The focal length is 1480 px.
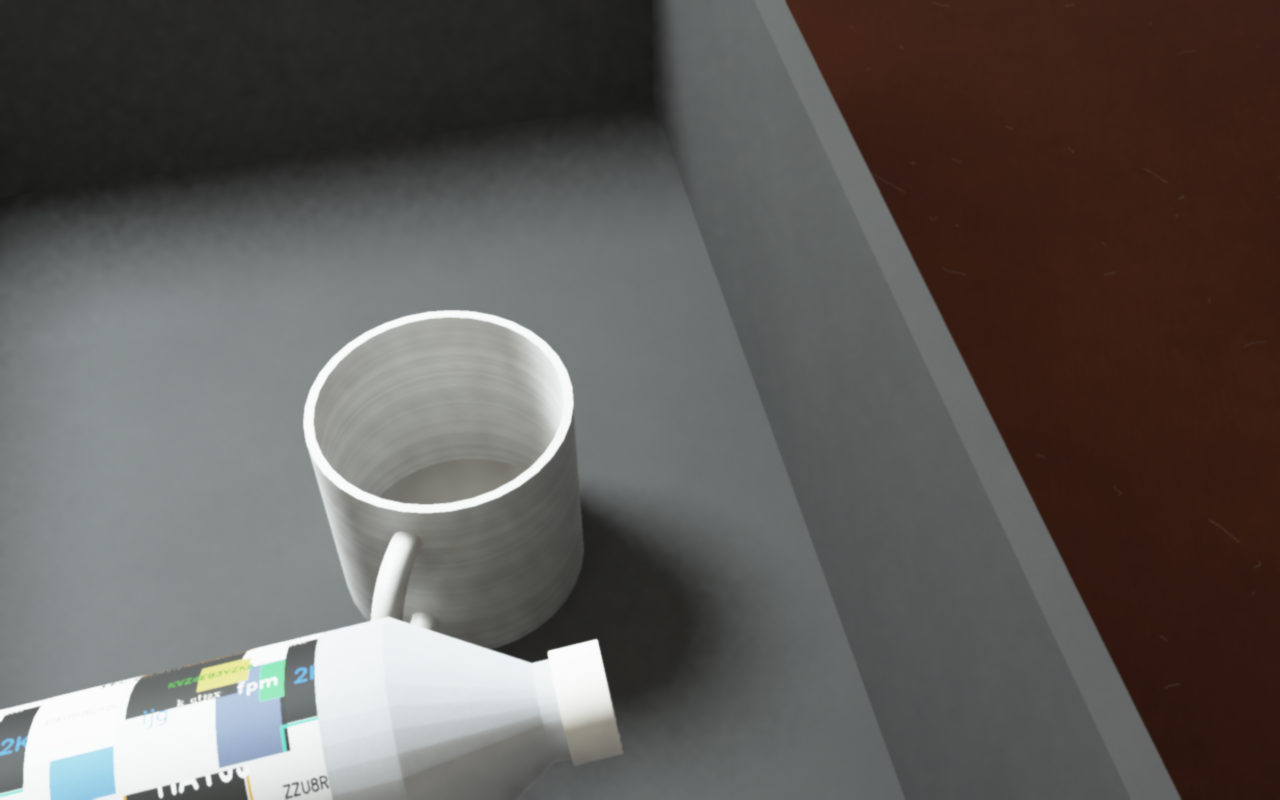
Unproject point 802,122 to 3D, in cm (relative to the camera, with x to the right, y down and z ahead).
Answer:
(5.2, -9.0, 47.7)

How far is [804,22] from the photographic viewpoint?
79.6 centimetres

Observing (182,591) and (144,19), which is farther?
(144,19)

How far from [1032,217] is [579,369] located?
23.0 centimetres

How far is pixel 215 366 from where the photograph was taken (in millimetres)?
629

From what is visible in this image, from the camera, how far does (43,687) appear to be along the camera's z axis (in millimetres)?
526

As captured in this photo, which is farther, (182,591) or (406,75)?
(406,75)

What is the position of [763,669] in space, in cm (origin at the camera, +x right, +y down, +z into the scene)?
(4.4, 9.6, 52.7)

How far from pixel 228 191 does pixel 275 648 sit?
0.38 m

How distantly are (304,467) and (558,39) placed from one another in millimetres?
249

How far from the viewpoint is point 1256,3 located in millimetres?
801

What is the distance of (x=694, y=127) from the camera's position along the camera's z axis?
65.3 cm

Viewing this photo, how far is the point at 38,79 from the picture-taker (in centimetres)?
66.4

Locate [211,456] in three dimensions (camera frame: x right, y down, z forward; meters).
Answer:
(-0.173, 0.023, 0.596)

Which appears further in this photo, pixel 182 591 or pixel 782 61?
pixel 182 591

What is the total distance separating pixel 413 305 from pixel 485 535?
19.4 cm

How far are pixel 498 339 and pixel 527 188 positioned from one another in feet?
0.62

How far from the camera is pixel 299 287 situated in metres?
0.66

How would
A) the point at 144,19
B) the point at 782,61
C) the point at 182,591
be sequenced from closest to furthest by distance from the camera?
the point at 782,61 → the point at 182,591 → the point at 144,19

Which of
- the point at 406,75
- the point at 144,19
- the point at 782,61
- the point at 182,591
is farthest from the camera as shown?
the point at 406,75

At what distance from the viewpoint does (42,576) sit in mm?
558

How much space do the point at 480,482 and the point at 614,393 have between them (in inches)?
2.84

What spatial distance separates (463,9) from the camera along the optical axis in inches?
26.91
